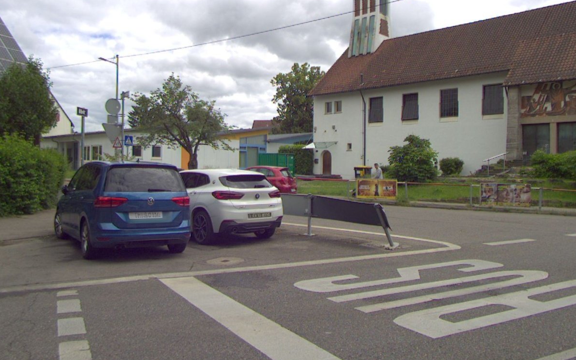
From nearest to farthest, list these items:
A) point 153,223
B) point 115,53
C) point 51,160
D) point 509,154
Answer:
point 153,223, point 51,160, point 115,53, point 509,154

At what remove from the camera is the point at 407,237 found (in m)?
10.2

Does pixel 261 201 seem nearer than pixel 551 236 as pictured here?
Yes

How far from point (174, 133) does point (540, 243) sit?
88.3 ft

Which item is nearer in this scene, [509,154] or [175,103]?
[175,103]

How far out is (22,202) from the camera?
12872 millimetres

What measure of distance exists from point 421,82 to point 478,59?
4621 millimetres

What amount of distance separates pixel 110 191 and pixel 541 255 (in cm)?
723

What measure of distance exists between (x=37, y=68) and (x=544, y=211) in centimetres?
1840

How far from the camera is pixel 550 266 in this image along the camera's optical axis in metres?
7.76

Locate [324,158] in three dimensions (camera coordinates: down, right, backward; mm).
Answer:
(-2043, 3472, -47285)

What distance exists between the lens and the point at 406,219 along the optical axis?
13534 mm

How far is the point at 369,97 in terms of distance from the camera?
1725 inches

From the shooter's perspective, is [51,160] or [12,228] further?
[51,160]

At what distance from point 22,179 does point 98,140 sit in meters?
28.4

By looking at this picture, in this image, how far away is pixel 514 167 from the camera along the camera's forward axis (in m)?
27.2

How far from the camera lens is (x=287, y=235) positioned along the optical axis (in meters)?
10.3

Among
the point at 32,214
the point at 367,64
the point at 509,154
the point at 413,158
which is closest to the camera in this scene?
the point at 32,214

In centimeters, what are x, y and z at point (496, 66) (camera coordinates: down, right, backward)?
(-789, 1492, -3566)

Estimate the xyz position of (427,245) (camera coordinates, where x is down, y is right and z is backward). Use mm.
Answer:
(1168, 2599, -9325)

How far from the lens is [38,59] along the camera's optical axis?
15035 millimetres

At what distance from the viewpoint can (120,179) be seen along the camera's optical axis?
732cm

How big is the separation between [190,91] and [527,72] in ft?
75.6
